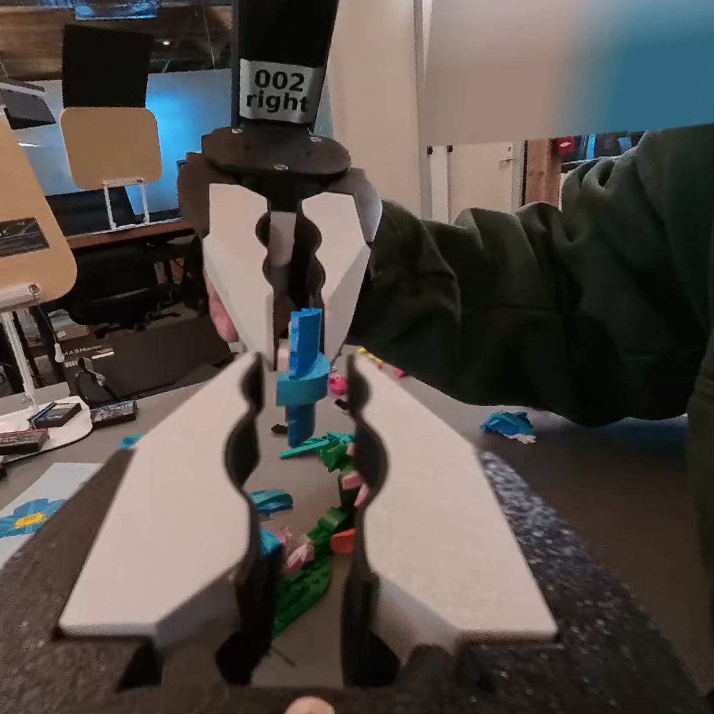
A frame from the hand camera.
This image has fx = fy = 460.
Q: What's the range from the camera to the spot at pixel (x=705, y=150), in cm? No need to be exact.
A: About 31 centimetres
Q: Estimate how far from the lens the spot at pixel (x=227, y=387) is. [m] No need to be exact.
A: About 0.11 metres
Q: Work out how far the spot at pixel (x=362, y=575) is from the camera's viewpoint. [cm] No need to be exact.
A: About 7 centimetres
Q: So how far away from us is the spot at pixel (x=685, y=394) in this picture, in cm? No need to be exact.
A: About 37 centimetres
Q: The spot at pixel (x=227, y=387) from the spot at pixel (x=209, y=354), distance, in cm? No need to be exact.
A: About 67 centimetres
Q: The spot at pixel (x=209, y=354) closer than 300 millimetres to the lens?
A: No
